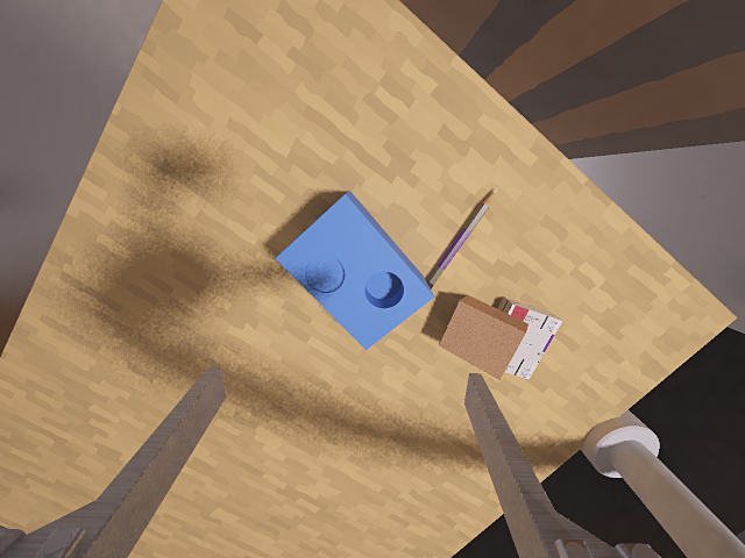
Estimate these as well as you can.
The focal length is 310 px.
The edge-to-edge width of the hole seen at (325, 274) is 4 cm.
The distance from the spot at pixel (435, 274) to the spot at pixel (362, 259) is 11 cm.
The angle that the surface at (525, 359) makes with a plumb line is 90 deg.
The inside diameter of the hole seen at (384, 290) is 4 cm.
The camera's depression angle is 72 deg.
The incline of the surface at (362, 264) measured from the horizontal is 0 deg.
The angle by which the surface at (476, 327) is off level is 32 deg.
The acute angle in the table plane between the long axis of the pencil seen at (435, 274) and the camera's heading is 33 deg.
